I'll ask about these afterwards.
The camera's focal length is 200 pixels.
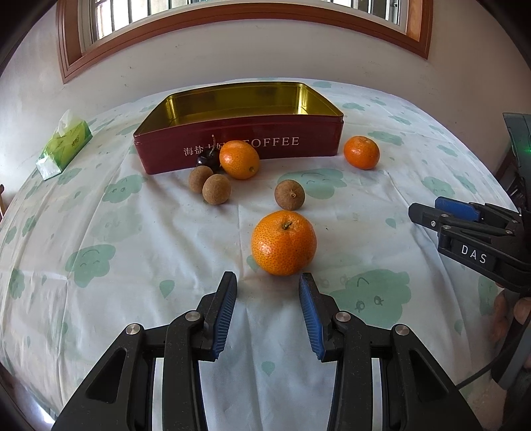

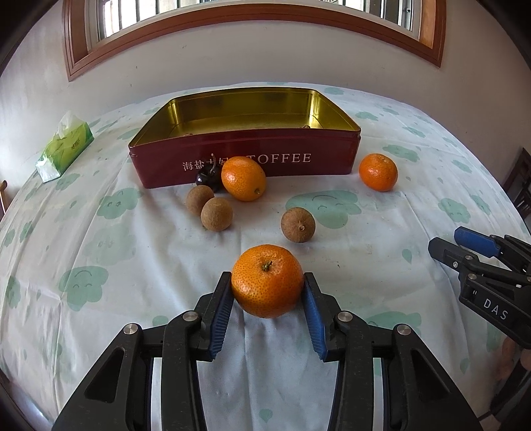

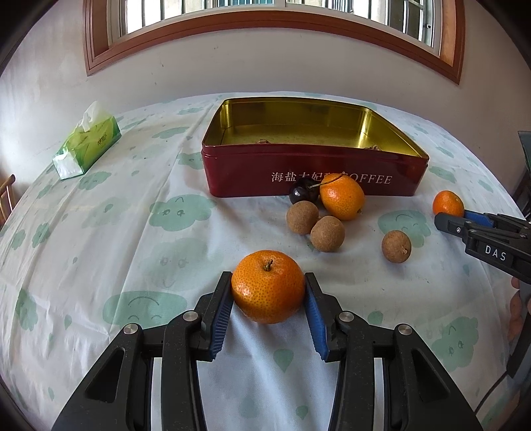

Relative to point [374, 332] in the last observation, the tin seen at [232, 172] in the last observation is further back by 99 millimetres.
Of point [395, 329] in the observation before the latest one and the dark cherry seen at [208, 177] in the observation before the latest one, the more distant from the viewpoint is the dark cherry seen at [208, 177] in the observation before the latest one.
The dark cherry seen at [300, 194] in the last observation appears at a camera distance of 158 millimetres.
